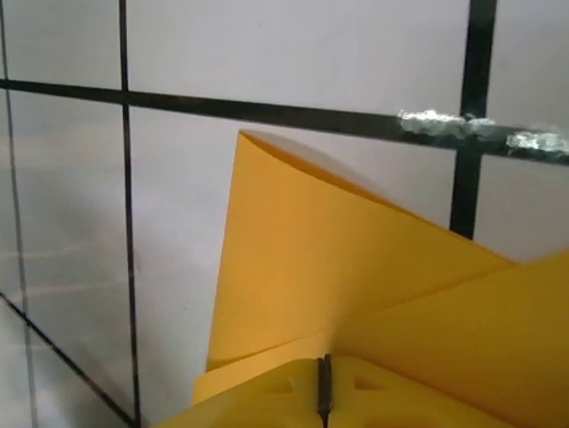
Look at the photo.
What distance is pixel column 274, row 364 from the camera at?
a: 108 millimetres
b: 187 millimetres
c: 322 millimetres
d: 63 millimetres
a: 108 millimetres
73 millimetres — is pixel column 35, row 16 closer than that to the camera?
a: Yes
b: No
b: No
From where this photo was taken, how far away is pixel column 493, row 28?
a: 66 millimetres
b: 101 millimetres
a: 66 millimetres
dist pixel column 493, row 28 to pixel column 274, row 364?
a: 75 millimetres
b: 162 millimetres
a: 75 millimetres
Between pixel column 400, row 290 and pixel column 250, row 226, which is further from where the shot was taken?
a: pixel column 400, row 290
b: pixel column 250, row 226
b: pixel column 250, row 226
